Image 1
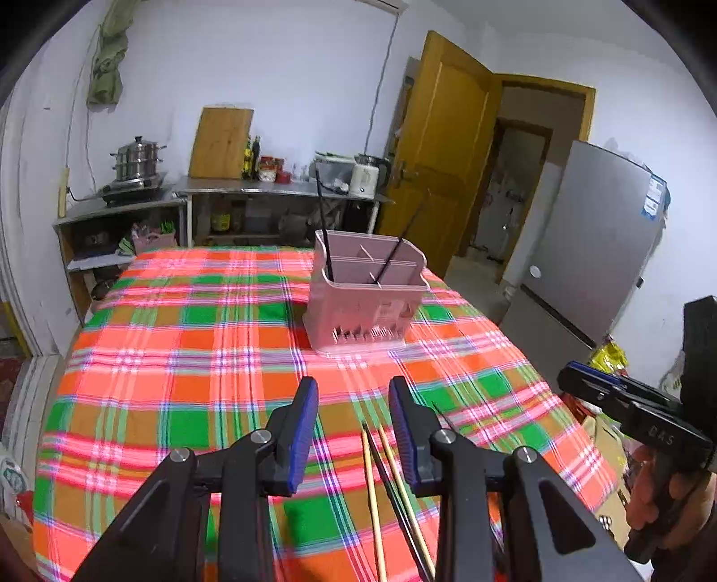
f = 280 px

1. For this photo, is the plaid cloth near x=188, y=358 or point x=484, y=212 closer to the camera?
the plaid cloth near x=188, y=358
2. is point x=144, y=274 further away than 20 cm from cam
yes
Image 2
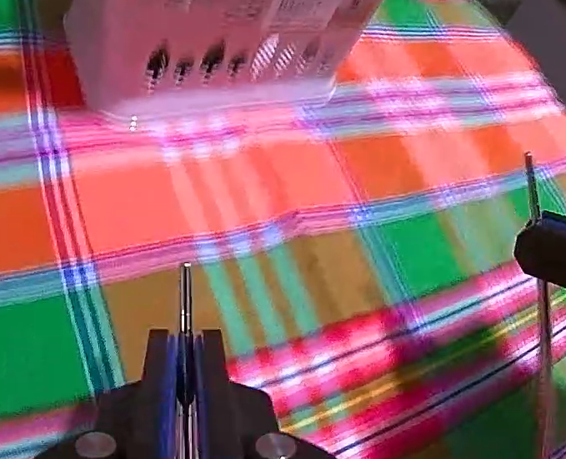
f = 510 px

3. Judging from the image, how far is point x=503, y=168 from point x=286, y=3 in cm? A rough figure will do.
19 cm
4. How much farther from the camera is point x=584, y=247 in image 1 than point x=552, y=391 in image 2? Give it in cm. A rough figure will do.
59 cm
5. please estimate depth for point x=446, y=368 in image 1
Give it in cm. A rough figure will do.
40 cm
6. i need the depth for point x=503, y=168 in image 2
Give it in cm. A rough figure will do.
33 cm
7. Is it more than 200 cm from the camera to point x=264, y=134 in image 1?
no
